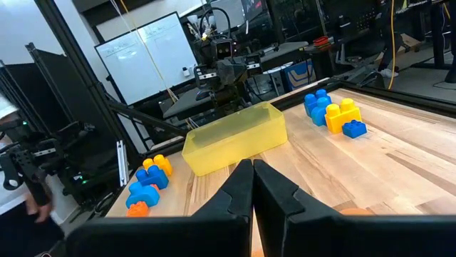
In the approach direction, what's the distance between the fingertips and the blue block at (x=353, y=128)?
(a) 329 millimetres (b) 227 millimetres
(a)
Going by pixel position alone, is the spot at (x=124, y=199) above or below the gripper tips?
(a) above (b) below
(b)
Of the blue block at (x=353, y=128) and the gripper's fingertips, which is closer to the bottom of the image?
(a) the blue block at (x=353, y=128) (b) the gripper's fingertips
(b)
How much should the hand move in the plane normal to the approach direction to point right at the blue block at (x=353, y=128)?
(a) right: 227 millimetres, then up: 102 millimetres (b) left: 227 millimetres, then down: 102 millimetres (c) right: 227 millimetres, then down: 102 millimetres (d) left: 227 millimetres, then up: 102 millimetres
(c)
